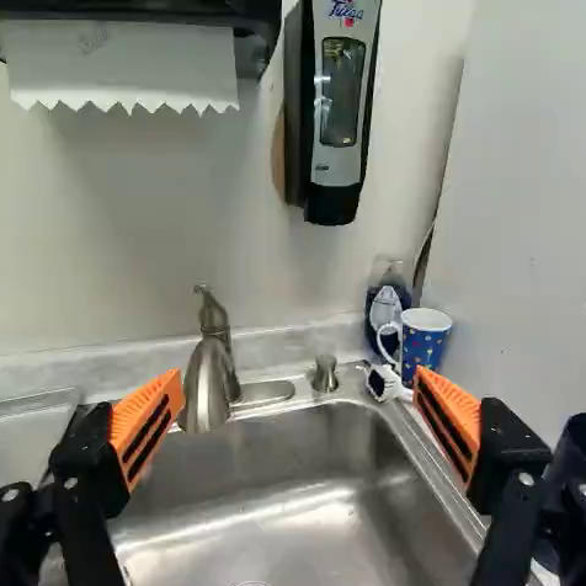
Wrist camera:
Suppose you tipped the photo onto its side so its top edge faced right. Which of the grey-and-black wall dispenser or the brushed-metal faucet would sit nearer the left edge?
The brushed-metal faucet
If the small bottle @ (389, 296) and the brushed-metal faucet swapped places, would the small bottle @ (389, 296) end up farther left in the picture?
Yes
Which side of the frame, left or right, holds the white paper towel @ (75, 64)?
Left
If the camera may only move in a straight line, which of the grey-and-black wall dispenser or the small bottle @ (389, 296) is the shorter trip to bump?
The grey-and-black wall dispenser
If the true camera distance of the small bottle @ (389, 296) were mistakenly recorded as the distance of the brushed-metal faucet, would the recorded value for the brushed-metal faucet be too low or too high?
Too high
If you numbered the brushed-metal faucet and the grey-and-black wall dispenser from right to left, which would get number 1: the grey-and-black wall dispenser or the brushed-metal faucet?
The grey-and-black wall dispenser
